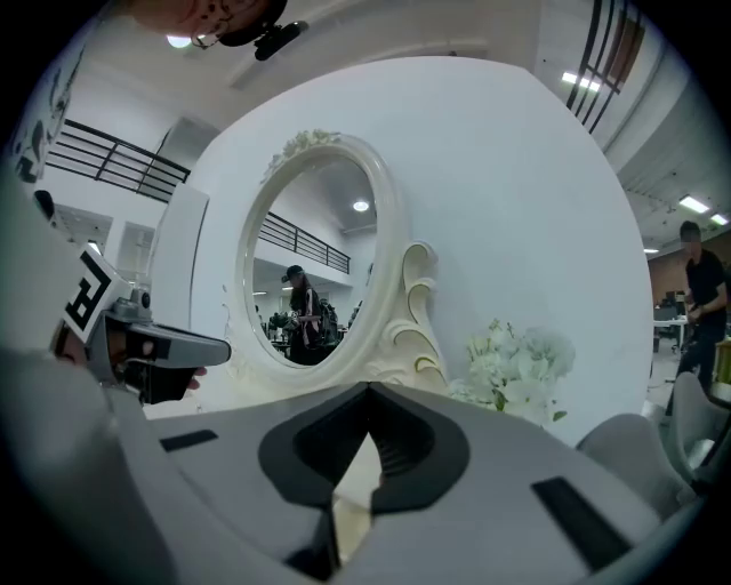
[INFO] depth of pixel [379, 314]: 0.267 m
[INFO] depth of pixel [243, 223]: 0.434 m
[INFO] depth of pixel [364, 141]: 0.318 m
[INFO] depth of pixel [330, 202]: 0.386 m
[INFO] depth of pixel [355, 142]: 0.320 m
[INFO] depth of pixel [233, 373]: 0.408 m
